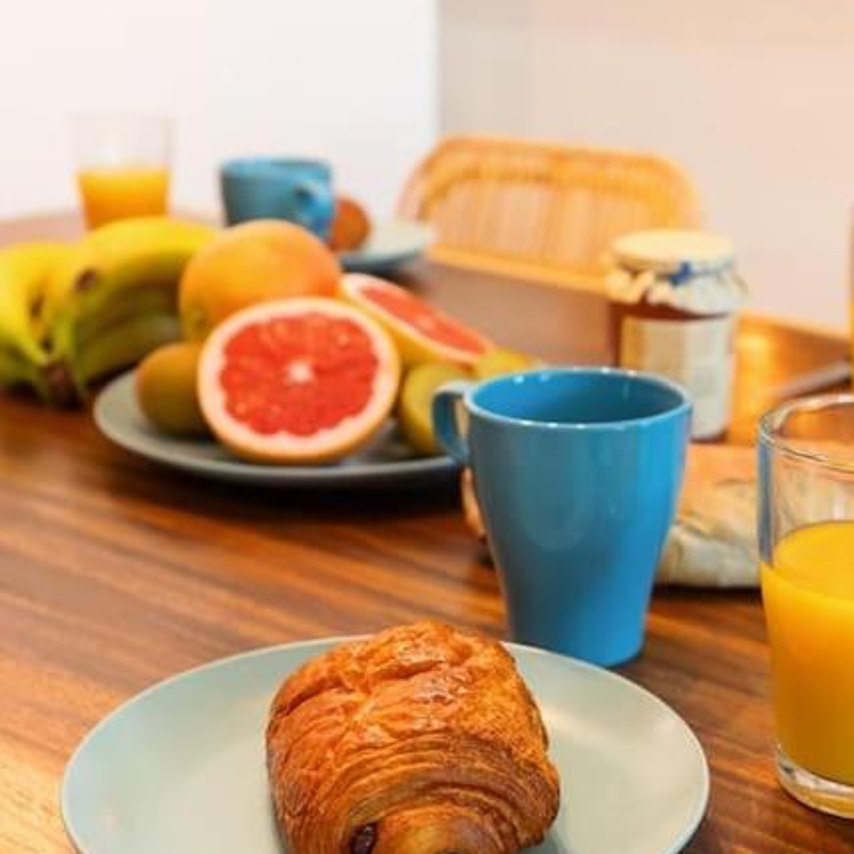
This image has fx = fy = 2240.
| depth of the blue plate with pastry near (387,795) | 26.2 in |
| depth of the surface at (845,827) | 29.2 in |
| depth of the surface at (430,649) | 28.0 in |
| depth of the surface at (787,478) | 29.7 in |
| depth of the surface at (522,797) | 26.9 in |
